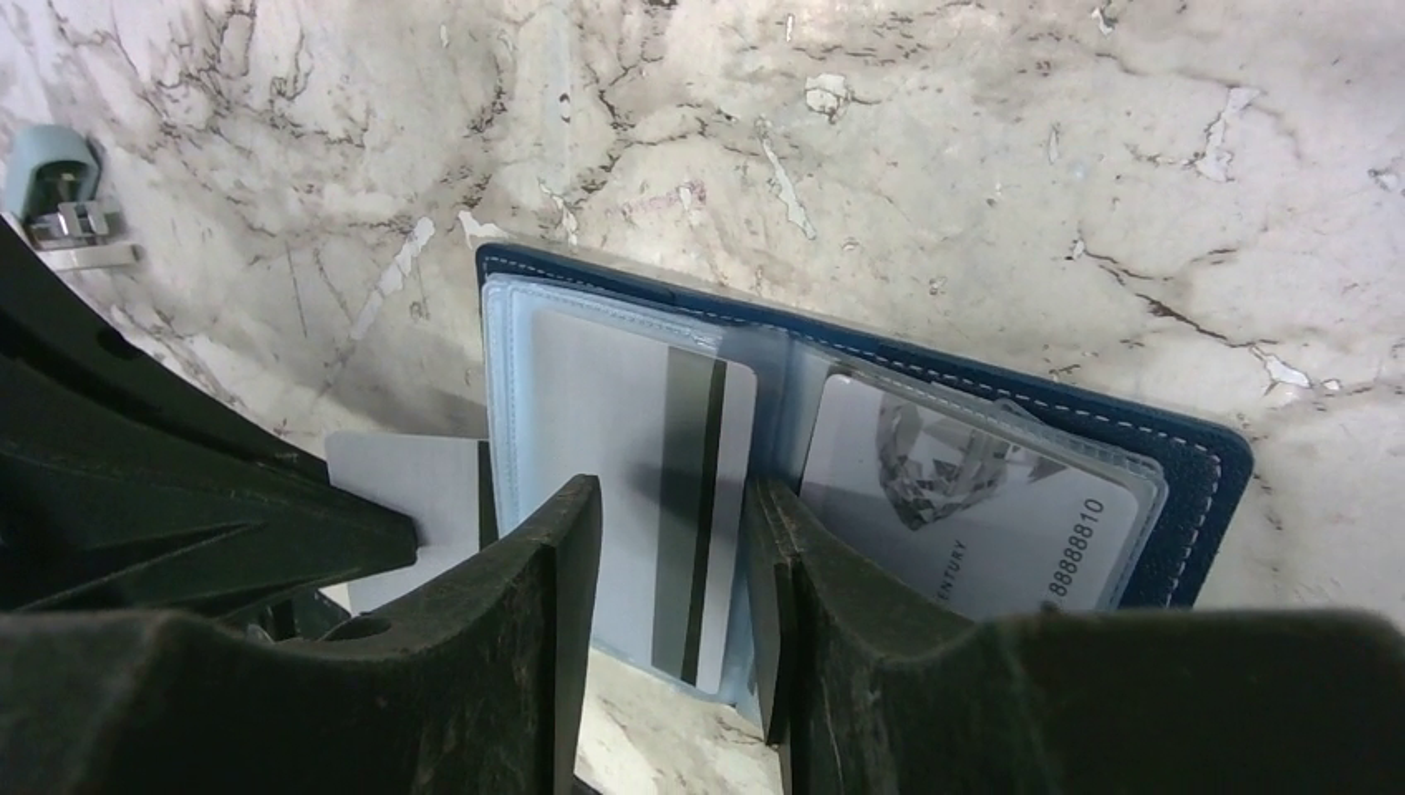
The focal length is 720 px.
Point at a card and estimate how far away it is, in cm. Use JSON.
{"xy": [993, 522], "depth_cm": 12.0}
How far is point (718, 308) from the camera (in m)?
0.147
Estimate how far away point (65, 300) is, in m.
0.156
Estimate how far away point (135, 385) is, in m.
0.159
